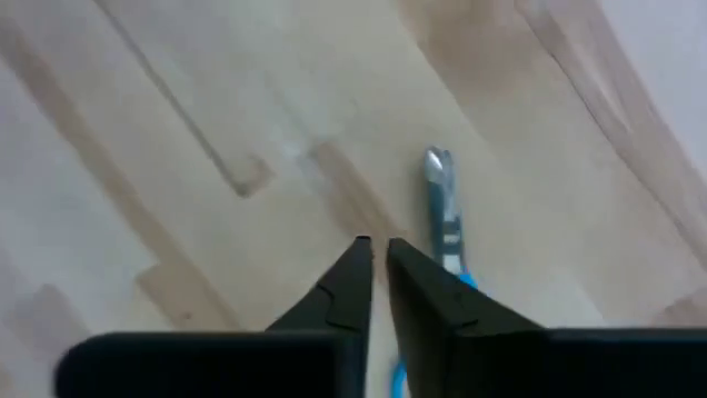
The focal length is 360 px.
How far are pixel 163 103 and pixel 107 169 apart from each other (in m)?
0.035

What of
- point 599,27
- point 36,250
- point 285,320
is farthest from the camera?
point 36,250

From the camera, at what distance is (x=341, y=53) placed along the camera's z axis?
133mm

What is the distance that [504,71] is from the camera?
0.130 metres

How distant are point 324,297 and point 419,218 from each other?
76 mm

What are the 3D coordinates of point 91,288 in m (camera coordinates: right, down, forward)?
(-0.108, 0.037, 0.148)

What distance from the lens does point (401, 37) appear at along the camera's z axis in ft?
0.429

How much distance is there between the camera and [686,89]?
0.128 metres

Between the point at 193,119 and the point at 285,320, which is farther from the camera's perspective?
the point at 193,119

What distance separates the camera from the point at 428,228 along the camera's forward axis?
0.138 m

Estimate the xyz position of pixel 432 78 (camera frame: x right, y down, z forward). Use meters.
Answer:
(0.029, -0.044, 0.132)

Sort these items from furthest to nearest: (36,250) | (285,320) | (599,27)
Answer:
1. (36,250)
2. (599,27)
3. (285,320)

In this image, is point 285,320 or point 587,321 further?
point 587,321

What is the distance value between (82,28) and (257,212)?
0.317ft

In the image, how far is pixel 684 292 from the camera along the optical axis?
0.447 feet

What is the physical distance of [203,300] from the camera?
0.146 meters

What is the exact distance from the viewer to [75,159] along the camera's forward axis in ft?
0.466

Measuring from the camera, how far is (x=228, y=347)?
0.115ft

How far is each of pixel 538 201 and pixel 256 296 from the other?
11.5 cm

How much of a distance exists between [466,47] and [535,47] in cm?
2.4

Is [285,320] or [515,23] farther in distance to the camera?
[515,23]

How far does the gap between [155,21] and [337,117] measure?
78 millimetres

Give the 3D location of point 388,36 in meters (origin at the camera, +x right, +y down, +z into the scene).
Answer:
(0.013, -0.059, 0.131)
